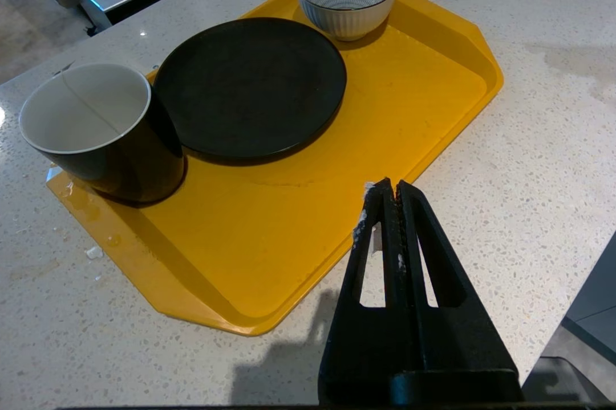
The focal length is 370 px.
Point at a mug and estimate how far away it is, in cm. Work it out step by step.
Pixel: (97, 126)
Opposite edges: (77, 177), (147, 81)
Apparent size = sqrt((147 - 77)**2 + (177 - 81)**2) = 119 px
Real size ~ 9.1 cm
Depth = focal length * real size / apparent size = 370 * 9.1 / 119 = 28.3 cm
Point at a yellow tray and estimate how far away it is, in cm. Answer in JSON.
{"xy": [223, 251], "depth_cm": 32.5}
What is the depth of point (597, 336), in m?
1.006
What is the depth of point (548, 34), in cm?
46.8
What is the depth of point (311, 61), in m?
0.417
